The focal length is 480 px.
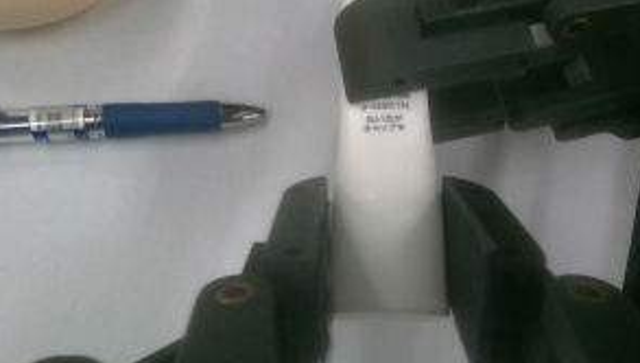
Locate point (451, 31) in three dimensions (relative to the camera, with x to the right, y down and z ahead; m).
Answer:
(0.024, -0.027, 0.086)

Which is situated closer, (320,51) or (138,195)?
(138,195)

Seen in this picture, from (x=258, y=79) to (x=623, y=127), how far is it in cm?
12.6

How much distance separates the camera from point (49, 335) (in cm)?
15.2

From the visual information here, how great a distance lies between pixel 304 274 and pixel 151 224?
108 mm

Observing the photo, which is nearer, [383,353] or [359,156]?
[359,156]

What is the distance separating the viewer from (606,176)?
0.20 metres

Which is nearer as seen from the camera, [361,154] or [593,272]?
[361,154]

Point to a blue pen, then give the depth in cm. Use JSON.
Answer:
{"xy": [97, 121], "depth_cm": 16.0}

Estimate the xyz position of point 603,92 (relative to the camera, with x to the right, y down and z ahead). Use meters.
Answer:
(0.077, -0.024, 0.125)

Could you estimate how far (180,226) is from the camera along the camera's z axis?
6.56 inches

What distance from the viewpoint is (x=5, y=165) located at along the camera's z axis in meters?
0.16

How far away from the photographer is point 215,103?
0.554ft

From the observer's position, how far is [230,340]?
0.197ft

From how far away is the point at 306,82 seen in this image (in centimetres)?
18.7

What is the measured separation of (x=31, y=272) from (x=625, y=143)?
24.2 cm

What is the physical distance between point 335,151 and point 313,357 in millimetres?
115

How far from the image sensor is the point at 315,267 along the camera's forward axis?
74 mm
